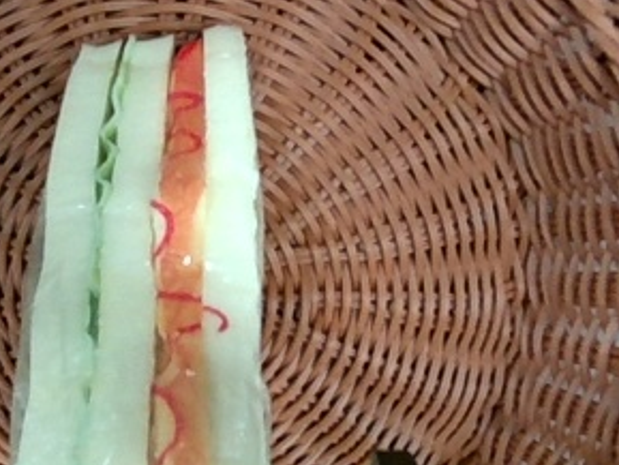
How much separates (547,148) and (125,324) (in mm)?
136

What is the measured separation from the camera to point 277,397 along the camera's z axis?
265 millimetres

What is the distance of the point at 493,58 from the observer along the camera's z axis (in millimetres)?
241

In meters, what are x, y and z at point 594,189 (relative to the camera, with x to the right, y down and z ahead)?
(0.079, -0.012, 0.236)

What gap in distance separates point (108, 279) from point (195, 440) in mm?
41

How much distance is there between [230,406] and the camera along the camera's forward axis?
0.168 metres

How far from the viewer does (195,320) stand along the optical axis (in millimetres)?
175

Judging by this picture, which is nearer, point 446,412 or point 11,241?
point 11,241

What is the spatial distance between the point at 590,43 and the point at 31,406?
160 millimetres

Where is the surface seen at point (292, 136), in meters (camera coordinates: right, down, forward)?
(-0.005, -0.029, 0.247)

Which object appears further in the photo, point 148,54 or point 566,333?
point 566,333

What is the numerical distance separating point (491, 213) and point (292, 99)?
0.070 metres

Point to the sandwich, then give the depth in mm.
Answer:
(142,354), 170 mm

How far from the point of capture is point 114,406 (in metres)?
0.164

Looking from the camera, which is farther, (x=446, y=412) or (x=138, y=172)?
(x=446, y=412)

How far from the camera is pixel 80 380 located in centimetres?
16.8

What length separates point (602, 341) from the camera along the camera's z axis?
24.3 cm

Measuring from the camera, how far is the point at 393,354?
0.261 m
